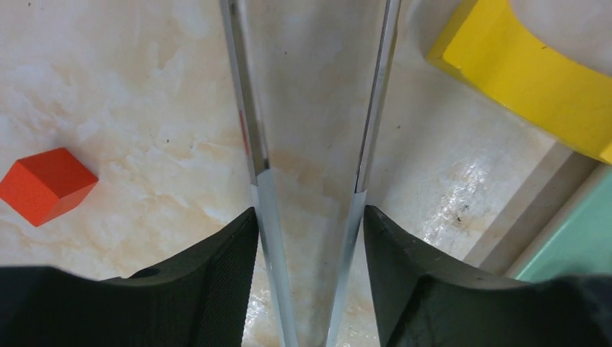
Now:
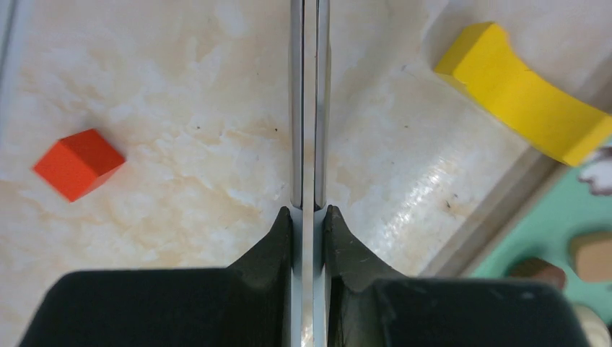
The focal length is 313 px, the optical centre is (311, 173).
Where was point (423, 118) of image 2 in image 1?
[419, 116]
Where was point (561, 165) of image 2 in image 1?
[600, 165]
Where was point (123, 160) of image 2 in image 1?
[95, 179]
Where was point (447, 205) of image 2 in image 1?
[457, 219]
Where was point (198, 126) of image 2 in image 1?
[167, 139]
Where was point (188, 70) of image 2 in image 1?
[152, 78]
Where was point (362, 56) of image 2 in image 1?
[339, 47]
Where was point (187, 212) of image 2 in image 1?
[164, 233]
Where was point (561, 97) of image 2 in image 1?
[591, 77]
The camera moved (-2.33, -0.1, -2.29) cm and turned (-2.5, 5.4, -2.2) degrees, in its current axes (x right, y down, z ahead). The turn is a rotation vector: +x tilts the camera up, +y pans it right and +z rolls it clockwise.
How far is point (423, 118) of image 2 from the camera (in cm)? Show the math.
In image 1: (419, 116)
Lens distortion: small
Without the rotation = (419, 116) rotated by (2.5, -5.4, 2.2) degrees = (390, 107)
Parallax in x = 390 - 423 = -33 px
Pixels from centre = 390 - 311 = 79 px
Depth = (focal length * move right - pixels from centre * move ahead) / parallax = (313 * (-2.33) - 79 * (-2.29)) / (-33) = (-729.29 - (-180.91)) / (-33) = -548.38 / (-33) = 16.6 cm
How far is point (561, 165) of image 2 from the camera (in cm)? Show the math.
In image 1: (600, 165)
Lens distortion: small
Without the rotation = (600, 165) rotated by (2.5, -5.4, 2.2) degrees = (550, 162)
Parallax in x = 550 - 561 = -11 px
Pixels from centre = 550 - 311 = 239 px
Depth = (focal length * move right - pixels from centre * move ahead) / parallax = (313 * (-2.33) - 239 * (-2.29)) / (-11) = (-729.29 - (-547.31)) / (-11) = -181.98 / (-11) = 16.5 cm
